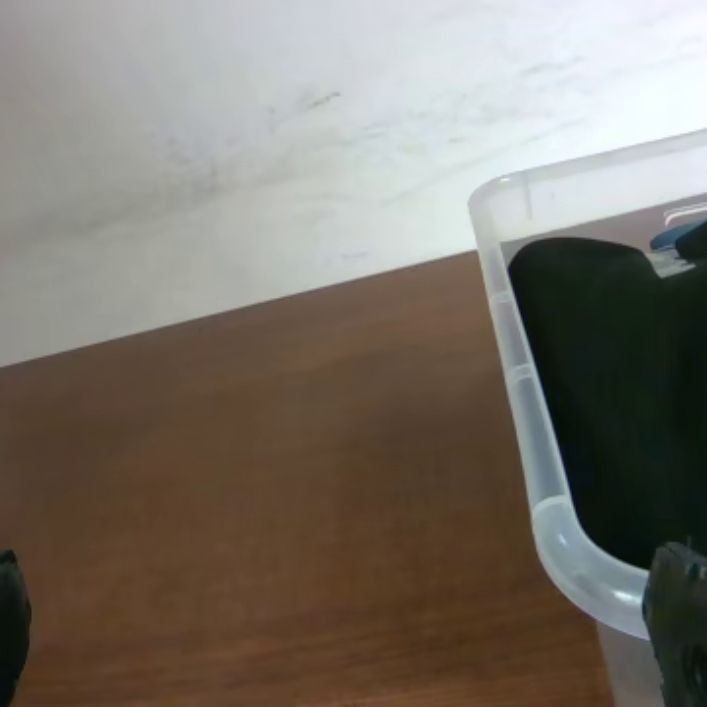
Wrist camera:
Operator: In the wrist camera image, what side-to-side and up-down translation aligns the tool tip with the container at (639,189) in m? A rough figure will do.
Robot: right 0.16, up 0.00
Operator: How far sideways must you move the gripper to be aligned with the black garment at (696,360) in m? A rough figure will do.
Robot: right 0.10
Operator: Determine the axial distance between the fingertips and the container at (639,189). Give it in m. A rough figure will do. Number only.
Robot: 0.27
